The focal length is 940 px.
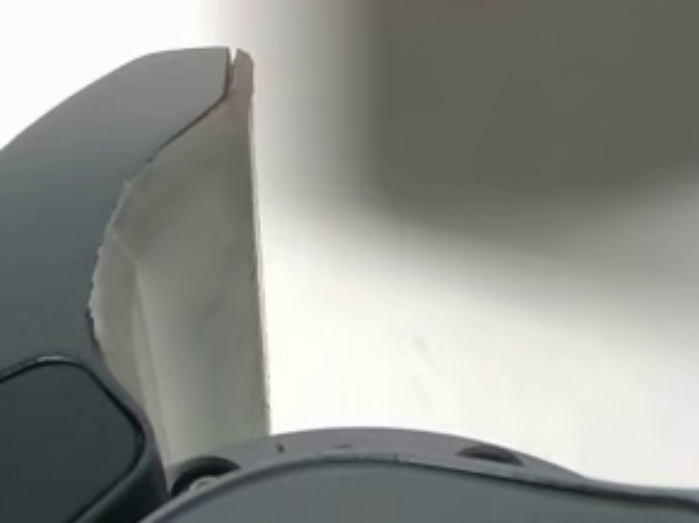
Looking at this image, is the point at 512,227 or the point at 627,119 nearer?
the point at 627,119

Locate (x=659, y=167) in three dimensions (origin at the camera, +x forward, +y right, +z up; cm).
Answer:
(22.6, 7.1, 2.2)

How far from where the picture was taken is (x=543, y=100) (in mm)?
218

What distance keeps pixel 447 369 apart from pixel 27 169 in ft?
0.658

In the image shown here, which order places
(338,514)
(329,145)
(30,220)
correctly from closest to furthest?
(338,514)
(30,220)
(329,145)

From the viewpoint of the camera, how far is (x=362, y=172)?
23.7 cm

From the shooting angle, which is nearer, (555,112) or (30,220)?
(30,220)

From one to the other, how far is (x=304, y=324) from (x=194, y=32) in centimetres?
9.5

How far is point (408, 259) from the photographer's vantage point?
9.99 inches

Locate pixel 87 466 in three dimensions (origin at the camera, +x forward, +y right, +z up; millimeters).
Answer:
(67, -18, -14)

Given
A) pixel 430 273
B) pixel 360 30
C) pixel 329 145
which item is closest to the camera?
pixel 360 30

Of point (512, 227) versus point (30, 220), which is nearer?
point (30, 220)

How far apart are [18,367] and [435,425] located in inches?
9.11

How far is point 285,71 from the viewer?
8.66 inches

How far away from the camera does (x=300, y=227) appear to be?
25.1 centimetres

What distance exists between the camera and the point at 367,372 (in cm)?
28.4

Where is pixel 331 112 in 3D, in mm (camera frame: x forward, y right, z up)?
(226, -5, 36)

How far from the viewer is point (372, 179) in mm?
238

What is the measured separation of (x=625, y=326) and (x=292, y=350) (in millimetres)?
92

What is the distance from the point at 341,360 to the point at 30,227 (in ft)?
0.661

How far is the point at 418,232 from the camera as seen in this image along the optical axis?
247mm

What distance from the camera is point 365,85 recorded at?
22.0cm
